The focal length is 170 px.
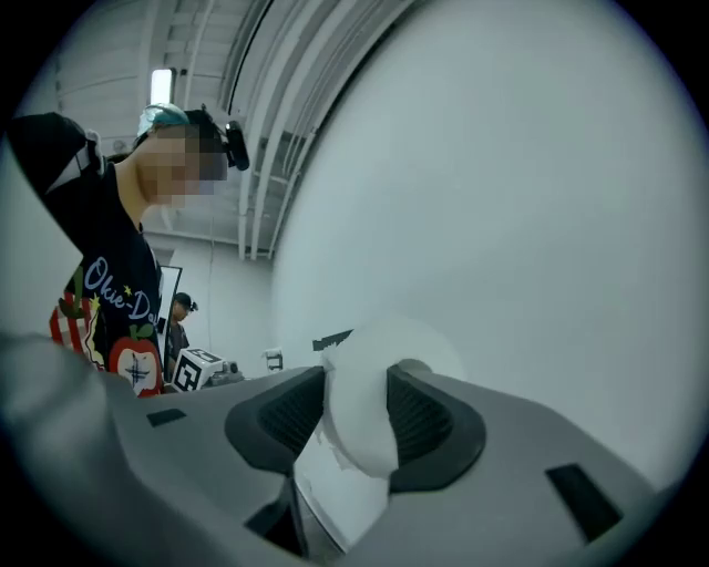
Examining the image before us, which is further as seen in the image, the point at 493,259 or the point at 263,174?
the point at 263,174

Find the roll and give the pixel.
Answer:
[376,381]

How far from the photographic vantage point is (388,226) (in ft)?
1.017

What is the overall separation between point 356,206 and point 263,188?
1.415m

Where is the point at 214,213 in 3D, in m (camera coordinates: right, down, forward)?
(-1.741, -0.849, 1.617)

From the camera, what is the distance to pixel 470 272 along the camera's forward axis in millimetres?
175

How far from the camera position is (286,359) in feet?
3.248

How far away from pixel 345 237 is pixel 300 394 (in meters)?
0.425

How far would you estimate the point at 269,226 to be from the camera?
188.9 cm

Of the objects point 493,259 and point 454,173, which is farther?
point 454,173

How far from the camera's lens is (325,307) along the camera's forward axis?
0.522 metres

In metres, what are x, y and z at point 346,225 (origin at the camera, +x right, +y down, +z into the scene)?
(-0.027, -0.162, 0.463)

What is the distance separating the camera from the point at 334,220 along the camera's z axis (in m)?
0.545

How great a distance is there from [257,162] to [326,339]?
168.4 centimetres

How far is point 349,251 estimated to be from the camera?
42.7 centimetres

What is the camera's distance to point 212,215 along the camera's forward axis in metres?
1.637

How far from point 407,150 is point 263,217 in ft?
6.411

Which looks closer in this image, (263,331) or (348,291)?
(348,291)
